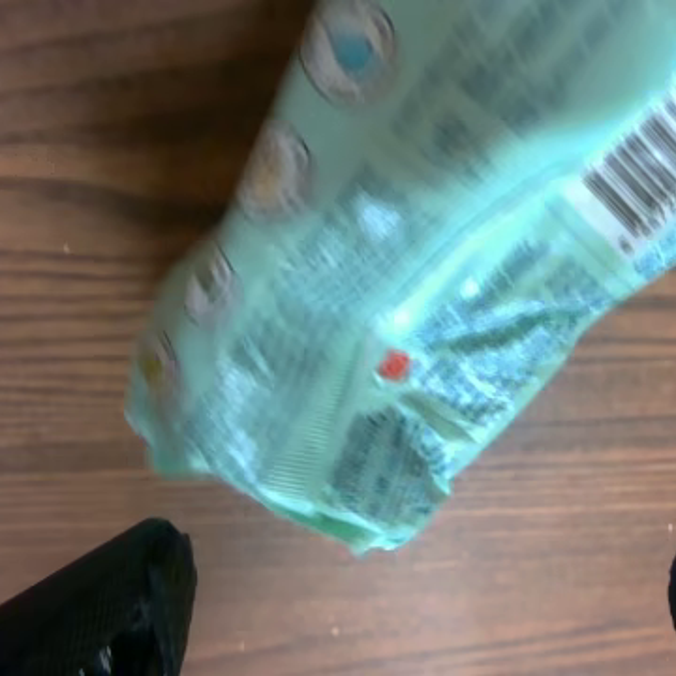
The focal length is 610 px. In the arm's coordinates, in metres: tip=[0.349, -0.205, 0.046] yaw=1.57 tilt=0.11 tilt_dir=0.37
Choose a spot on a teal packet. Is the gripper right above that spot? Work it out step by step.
Teal packet: at (513, 143)
Going straight down, the gripper lands at: (416, 437)
Offset right in the picture ≈ 0.014 m
Offset up in the picture ≈ 0.057 m
Picture right, in the arm's axes = (cos(yaw), sin(yaw)) = (cos(1.57), sin(1.57)) = (0.001, 1.000)
Picture up, in the arm's axes = (-sin(yaw), cos(yaw)) = (-1.000, 0.001)
Move = offset right * picture right + offset up * picture up = 0.014 * (0.001, 1.000) + 0.057 * (-1.000, 0.001) = (-0.057, 0.014) m
Goal = tip + move = (0.349, -0.205) + (-0.057, 0.014) = (0.292, -0.191) m
Distance to move = sqrt((-0.057)^2 + 0.014^2) = 0.059 m
Lined up (within 0.02 m)? 0.059 >= 0.02, so no
